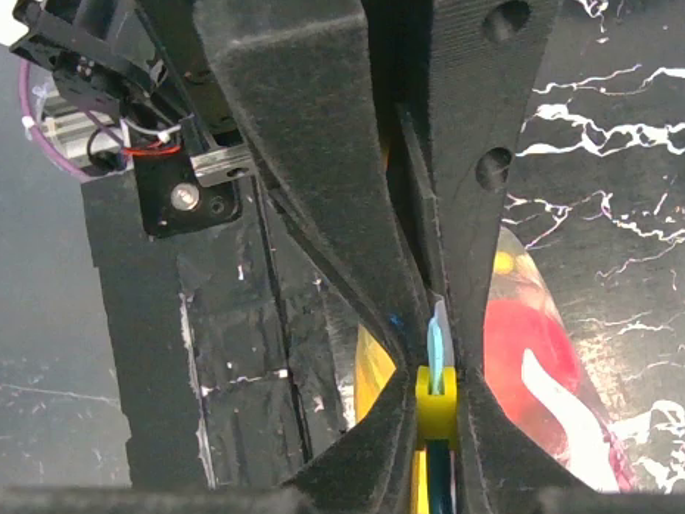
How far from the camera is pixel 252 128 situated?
10.1cm

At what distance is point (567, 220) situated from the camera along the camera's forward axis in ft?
1.358

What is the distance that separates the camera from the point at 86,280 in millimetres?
485

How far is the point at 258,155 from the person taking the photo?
11.6 cm

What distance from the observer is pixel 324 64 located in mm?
94

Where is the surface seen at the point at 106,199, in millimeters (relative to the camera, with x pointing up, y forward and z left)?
(40, 493, 166)

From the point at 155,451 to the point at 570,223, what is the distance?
1.045 feet

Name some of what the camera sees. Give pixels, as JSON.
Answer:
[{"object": "red apple", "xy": [528, 363]}]

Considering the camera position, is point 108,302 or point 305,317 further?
point 108,302

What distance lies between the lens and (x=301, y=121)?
3.98 inches

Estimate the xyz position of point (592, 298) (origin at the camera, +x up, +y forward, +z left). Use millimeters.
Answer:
(-27, 399, -164)

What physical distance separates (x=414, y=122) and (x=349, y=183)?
0.62 inches

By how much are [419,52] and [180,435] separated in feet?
1.295

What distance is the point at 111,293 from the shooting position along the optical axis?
478 millimetres

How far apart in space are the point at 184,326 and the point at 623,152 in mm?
323

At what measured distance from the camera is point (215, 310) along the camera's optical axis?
45.9 cm

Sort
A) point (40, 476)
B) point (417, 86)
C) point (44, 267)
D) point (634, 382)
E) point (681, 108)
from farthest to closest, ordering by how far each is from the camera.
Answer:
point (44, 267) → point (40, 476) → point (681, 108) → point (634, 382) → point (417, 86)

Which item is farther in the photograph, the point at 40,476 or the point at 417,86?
the point at 40,476
